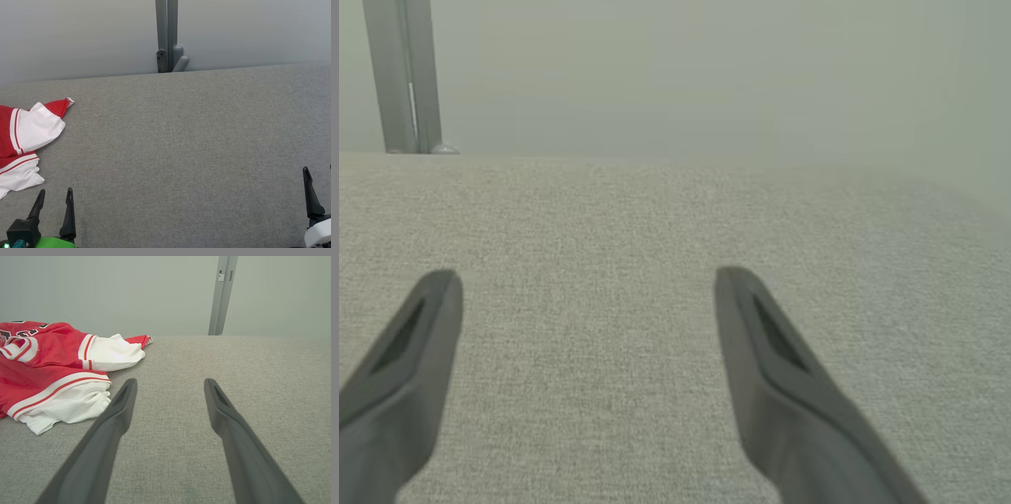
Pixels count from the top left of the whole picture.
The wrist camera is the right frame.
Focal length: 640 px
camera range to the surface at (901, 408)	28.4 cm.
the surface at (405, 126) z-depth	73.8 cm.
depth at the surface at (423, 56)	70.6 cm.
